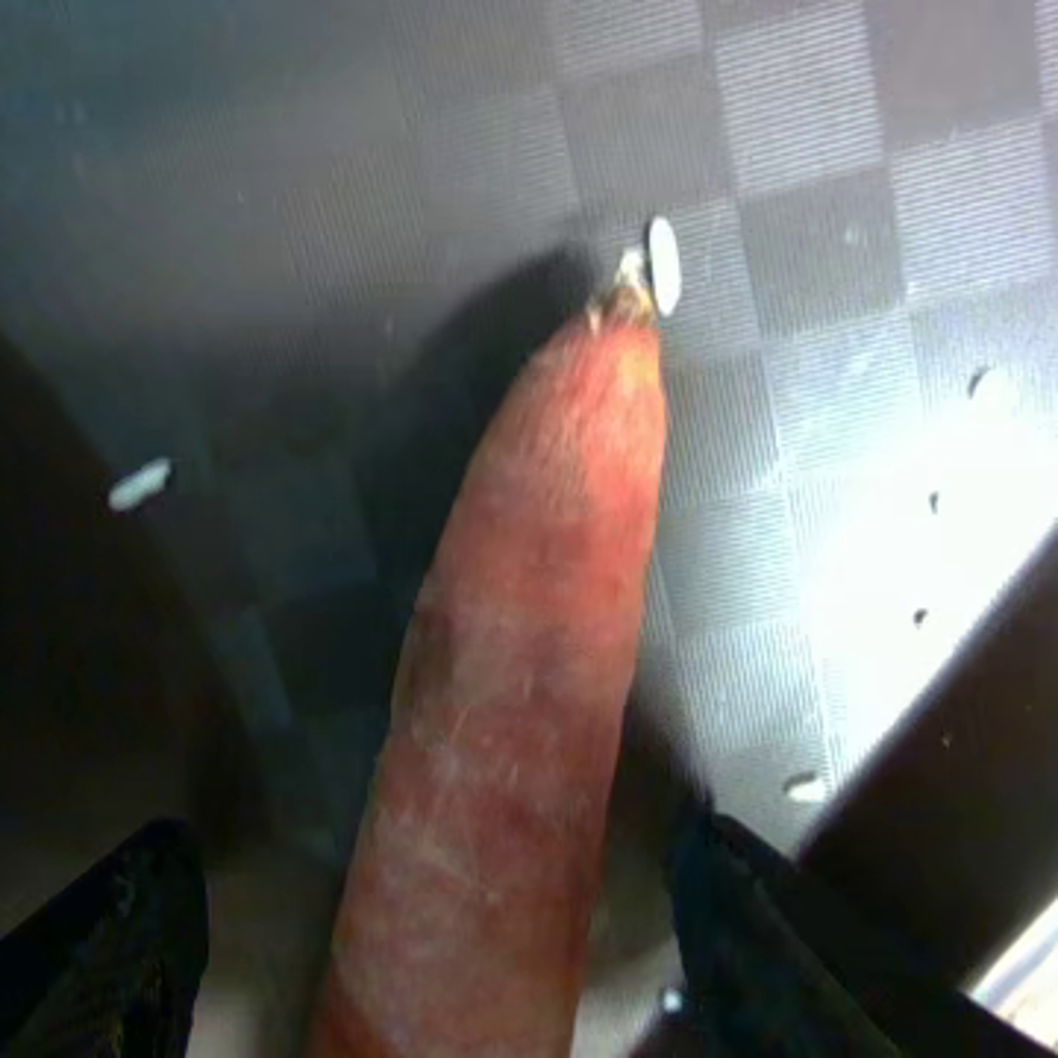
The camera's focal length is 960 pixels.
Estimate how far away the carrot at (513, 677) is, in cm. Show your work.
Actual size ≈ 1.8 cm
Edge pixels: (404, 656), (623, 699)
Size in pixels = √((623 - 404)² + (699 - 656)²) = 223 px
Depth = focal length × actual size / size in pixels = 960 × 1.8 / 223 = 7.7 cm
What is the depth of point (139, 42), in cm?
7.9
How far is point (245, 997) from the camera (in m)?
0.10
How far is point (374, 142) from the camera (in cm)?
8.0
